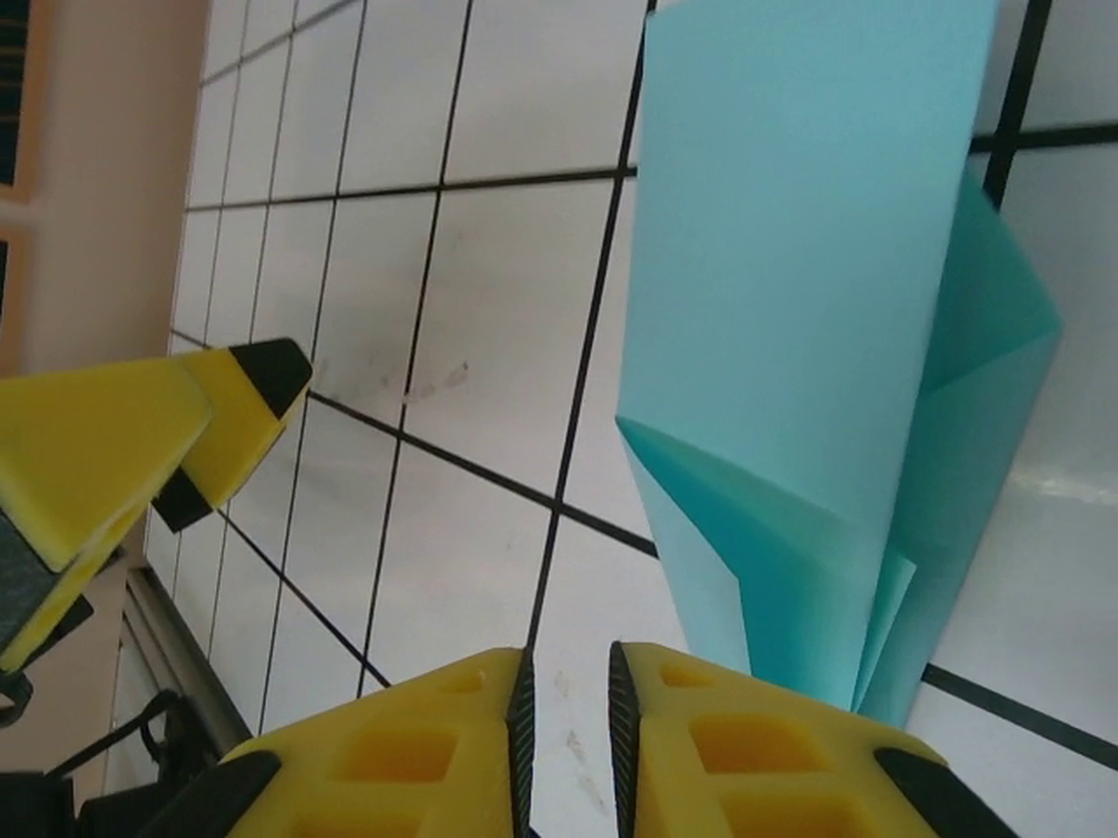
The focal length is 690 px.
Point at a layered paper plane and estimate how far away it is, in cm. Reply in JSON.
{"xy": [844, 327], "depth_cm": 13.1}
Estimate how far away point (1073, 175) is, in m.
0.118
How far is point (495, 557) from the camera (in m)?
0.233
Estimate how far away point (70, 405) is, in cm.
12.3
